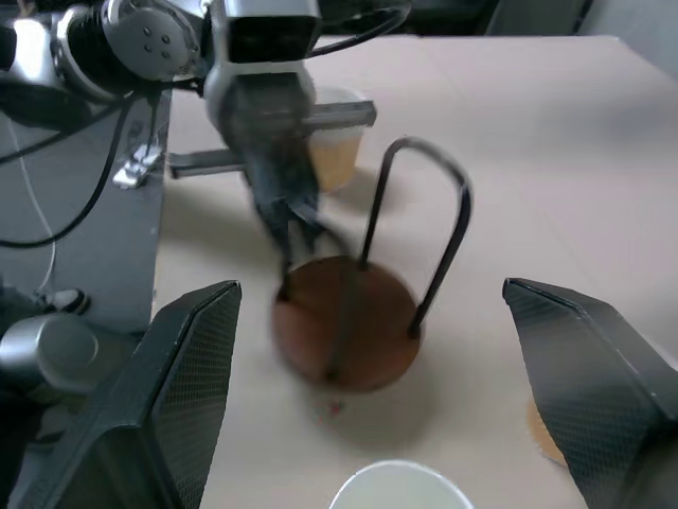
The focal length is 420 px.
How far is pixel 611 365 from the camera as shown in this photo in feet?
0.215

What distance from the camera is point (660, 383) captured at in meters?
0.060

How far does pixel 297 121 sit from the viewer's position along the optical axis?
215 mm

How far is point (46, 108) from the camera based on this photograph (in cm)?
29.8

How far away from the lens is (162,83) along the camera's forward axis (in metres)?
0.292

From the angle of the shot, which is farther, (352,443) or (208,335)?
(352,443)

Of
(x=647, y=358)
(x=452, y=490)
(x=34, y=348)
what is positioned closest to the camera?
(x=647, y=358)

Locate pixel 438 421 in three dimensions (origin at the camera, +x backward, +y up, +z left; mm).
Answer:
(-290, -117, -73)

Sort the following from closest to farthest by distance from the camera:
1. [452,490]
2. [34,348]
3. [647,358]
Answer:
[647,358], [452,490], [34,348]

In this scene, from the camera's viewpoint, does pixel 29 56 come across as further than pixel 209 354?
Yes

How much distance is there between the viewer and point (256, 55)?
0.652 feet

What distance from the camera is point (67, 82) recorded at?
0.286 m

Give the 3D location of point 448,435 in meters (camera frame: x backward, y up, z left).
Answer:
(-0.286, -0.125, -0.079)

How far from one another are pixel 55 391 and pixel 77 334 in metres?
0.059

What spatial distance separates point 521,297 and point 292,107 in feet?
0.516

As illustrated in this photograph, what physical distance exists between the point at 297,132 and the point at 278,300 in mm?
100

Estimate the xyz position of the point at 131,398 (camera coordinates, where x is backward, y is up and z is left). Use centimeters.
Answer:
(-5.9, -2.1, 2.9)

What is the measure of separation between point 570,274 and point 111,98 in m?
0.417

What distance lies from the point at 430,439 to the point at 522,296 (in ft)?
0.733

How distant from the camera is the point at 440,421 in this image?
0.291 m

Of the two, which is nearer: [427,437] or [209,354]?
[209,354]

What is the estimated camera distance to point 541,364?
0.085 m
